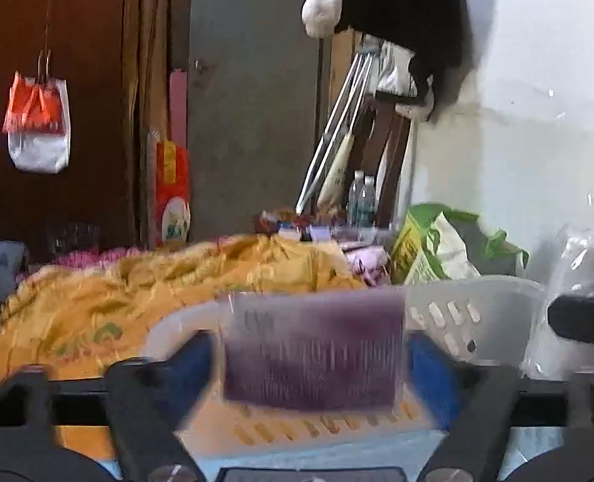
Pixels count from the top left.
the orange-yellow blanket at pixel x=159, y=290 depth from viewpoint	1050 millimetres.
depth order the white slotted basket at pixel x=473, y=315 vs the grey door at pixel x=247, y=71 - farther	The grey door.
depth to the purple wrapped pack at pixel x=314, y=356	135 millimetres.
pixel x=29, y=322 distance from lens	923 millimetres.
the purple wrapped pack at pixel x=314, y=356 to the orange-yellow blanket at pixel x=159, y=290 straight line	974 millimetres.
